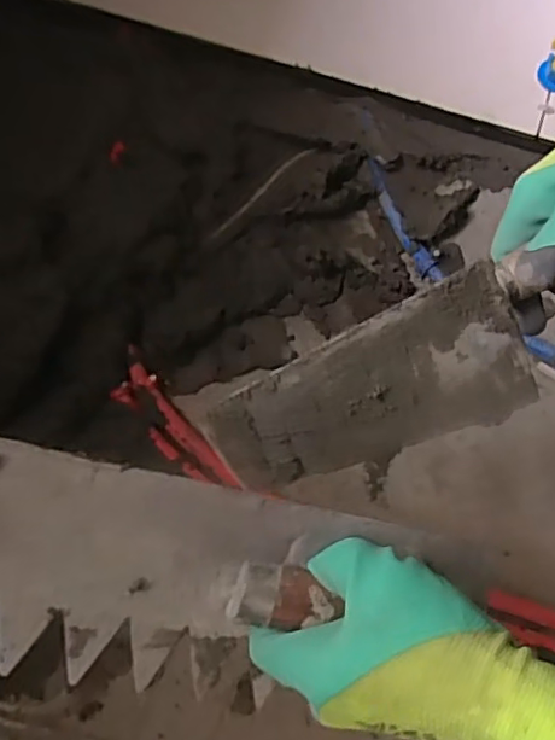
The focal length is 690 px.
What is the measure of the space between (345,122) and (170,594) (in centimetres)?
45.7

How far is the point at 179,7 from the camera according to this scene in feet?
2.175

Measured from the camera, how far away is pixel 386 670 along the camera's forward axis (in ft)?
0.977

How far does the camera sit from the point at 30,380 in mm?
657

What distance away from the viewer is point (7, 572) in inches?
14.71

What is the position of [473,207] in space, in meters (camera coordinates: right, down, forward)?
(0.192, -0.158, 0.630)

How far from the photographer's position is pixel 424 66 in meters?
0.611

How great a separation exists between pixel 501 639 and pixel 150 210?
52.2 cm

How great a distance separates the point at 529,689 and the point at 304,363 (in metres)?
0.187

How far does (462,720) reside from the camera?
0.294 metres

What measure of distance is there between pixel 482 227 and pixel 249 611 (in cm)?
43.7

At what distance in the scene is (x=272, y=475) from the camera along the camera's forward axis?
1.317ft

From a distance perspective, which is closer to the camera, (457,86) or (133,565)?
(133,565)

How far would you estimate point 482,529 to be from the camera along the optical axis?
60.1cm

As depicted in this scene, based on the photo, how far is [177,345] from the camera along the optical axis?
66.1 cm

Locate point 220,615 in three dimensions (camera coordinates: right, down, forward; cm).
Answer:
(-2.4, 12.8, 38.5)

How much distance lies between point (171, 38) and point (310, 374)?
0.454 m

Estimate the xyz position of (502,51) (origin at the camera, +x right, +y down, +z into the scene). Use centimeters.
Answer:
(21.3, -30.1, 60.2)

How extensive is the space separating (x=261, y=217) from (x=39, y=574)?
15.25 inches
